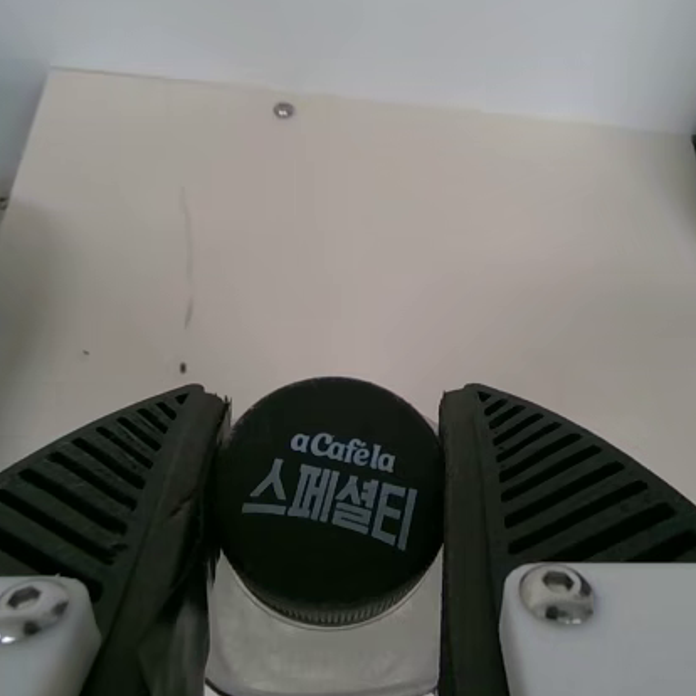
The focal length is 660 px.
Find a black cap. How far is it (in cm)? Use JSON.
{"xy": [328, 485], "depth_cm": 10.4}
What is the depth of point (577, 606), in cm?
6.6
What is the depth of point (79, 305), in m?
0.398
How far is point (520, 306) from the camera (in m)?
0.430
